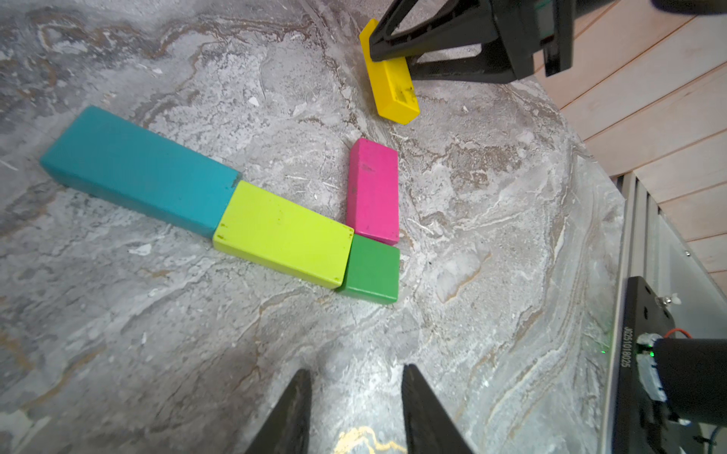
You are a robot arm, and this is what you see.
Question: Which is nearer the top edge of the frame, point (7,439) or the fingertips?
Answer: the fingertips

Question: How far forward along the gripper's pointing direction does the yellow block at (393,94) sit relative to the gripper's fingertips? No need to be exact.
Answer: ~12 centimeters

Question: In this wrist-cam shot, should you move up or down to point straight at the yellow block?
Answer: up

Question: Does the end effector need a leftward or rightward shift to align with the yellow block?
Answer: right

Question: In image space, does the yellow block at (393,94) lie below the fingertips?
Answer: no

